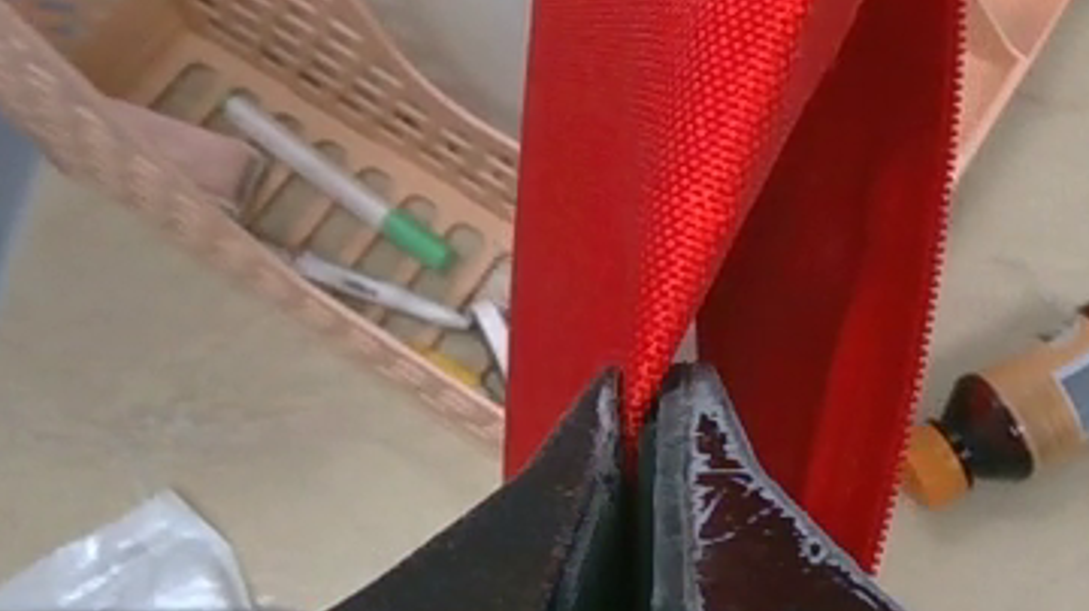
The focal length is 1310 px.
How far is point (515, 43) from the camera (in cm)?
48.0
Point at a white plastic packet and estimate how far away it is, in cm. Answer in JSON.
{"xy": [152, 567], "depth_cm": 46.6}
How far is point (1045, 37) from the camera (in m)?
0.533
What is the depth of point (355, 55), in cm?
47.4
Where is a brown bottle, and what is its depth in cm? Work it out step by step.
Pixel: (1026, 409)
Edges: (996, 364), (1054, 463)
Size in pixels = √((1054 − 996)² + (463 − 364)²) = 115 px
Real size ≈ 4.0 cm
Depth = focal length × real size / size in pixels = 1310 × 4.0 / 115 = 45.6 cm
